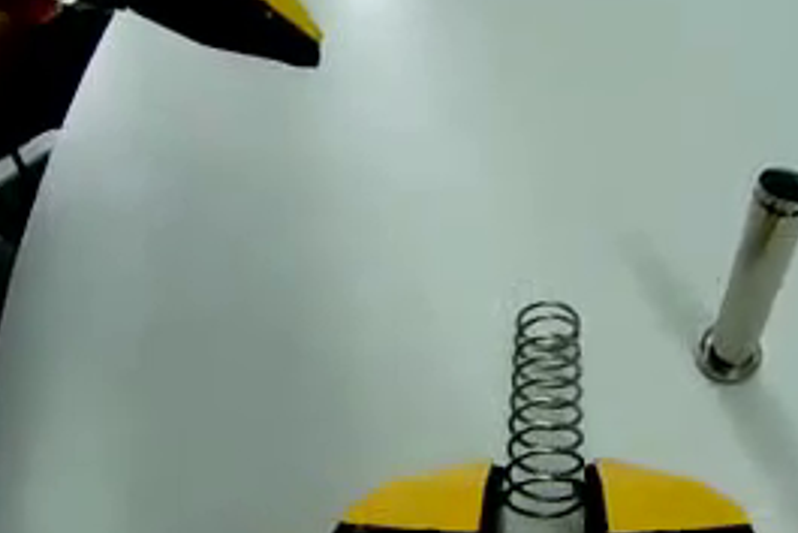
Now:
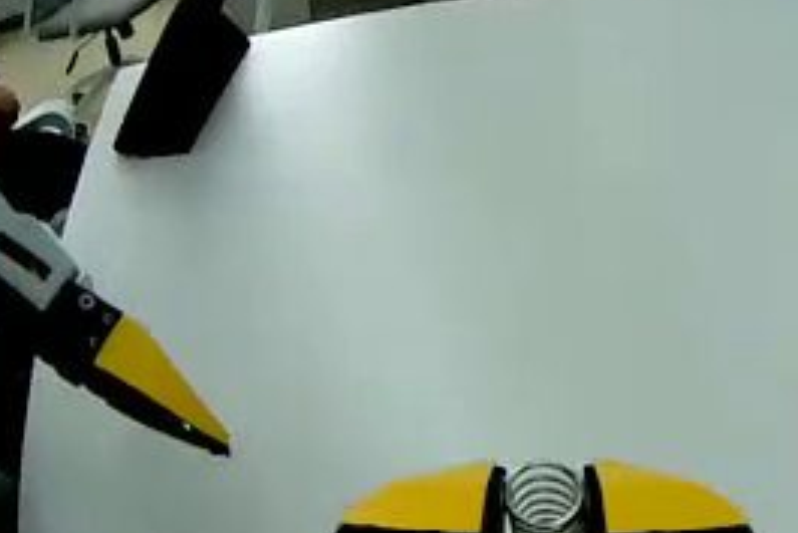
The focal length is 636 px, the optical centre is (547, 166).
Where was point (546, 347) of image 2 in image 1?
[667, 83]
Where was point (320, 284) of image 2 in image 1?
[400, 35]
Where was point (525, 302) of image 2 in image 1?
[637, 46]
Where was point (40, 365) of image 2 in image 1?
[63, 138]
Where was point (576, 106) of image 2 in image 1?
out of view
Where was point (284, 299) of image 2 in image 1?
[358, 49]
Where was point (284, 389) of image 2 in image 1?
[356, 124]
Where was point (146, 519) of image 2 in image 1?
[164, 269]
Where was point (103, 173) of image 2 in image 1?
out of view
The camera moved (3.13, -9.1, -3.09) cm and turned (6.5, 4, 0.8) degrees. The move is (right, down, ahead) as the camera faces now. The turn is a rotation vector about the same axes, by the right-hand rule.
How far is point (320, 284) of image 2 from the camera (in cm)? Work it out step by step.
Same point in image 1: (400, 35)
Lens distortion: too large to triangulate
Depth ≈ 32.1 cm
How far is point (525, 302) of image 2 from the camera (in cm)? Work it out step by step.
Same point in image 1: (637, 46)
Lens distortion: small
With the camera's turn undone = (637, 46) rotated by (-6.5, -4, -0.8) degrees = (590, 119)
Shift in y = 119 - 302 = -183 px
Pixels from centre = 119 - 166 = -47 px
Depth = (focal length · move down - pixels from centre · move ahead) / shift = (636 · (-9.1) - (-47) · (-3.09)) / (-183) = (-5787.6 - 145.23) / (-183) = -5932.83 / (-183) = 32.4 cm
